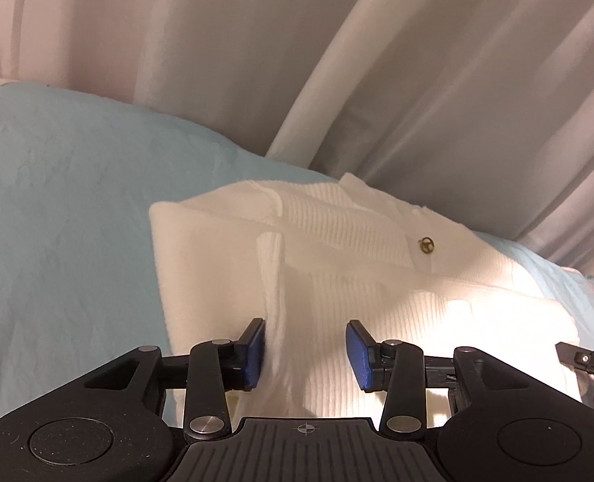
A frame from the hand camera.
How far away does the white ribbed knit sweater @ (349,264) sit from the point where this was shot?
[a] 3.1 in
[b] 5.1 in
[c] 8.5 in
c
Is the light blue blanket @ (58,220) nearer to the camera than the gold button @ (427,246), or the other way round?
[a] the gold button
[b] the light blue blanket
b
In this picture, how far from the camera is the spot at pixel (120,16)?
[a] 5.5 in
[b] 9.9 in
b
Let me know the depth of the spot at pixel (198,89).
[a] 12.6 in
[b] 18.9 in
a
